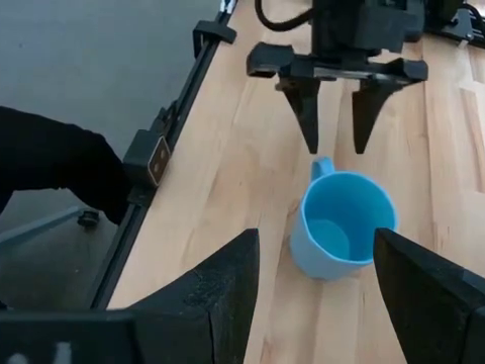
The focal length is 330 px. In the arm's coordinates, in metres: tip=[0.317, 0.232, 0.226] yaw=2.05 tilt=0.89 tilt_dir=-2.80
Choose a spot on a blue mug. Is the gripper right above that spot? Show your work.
Blue mug: pixel (347, 208)
Going straight down, the gripper lands at: (258, 324)
Offset right in the image ≈ 0.084 m
Offset up in the image ≈ 0.110 m
Image right, in the arm's axes = (cos(yaw), sin(yaw)) = (cos(2.05), sin(2.05)) = (-0.461, 0.887)
Image up, in the arm's axes = (-sin(yaw), cos(yaw)) = (-0.887, -0.461)
Move = offset right · image right + offset up · image up = 0.084 · (-0.461, 0.887) + 0.110 · (-0.887, -0.461) = (-0.136, 0.024) m
Target = tip + move = (0.317, 0.232) + (-0.136, 0.024) = (0.181, 0.256) m
Length of the move = √((-0.136)² + 0.024²) = 0.138 m
Lined up (within 0.02 m)? 0.138 ≥ 0.02, so no
